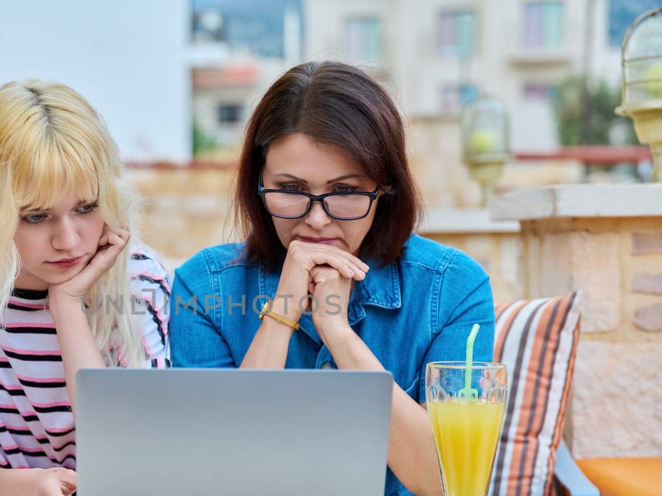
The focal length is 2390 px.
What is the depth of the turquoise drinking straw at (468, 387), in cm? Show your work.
Opposite edges: (473, 324), (471, 400)
Physical span: about 8.0 cm
Span in the image = sqrt((473 - 471)^2 + (400 - 324)^2) = 76 px
Distance = focal length * physical span / span in the image = 2390 * 8.0 / 76 = 251.6 cm
